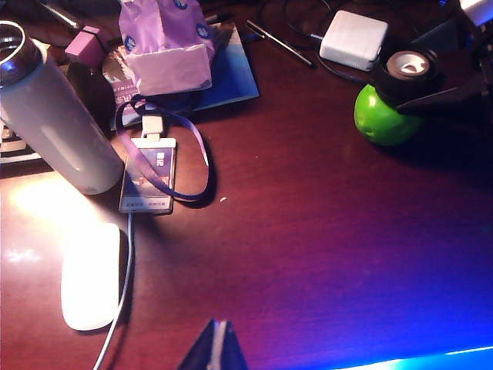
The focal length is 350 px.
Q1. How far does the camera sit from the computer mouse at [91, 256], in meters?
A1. 0.379 meters

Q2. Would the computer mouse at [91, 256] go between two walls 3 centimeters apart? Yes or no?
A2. no

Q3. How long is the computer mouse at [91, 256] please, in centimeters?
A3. 11.1 centimeters

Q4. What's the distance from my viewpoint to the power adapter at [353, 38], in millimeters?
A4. 494 millimeters

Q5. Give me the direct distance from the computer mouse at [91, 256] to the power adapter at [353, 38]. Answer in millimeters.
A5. 439 millimeters

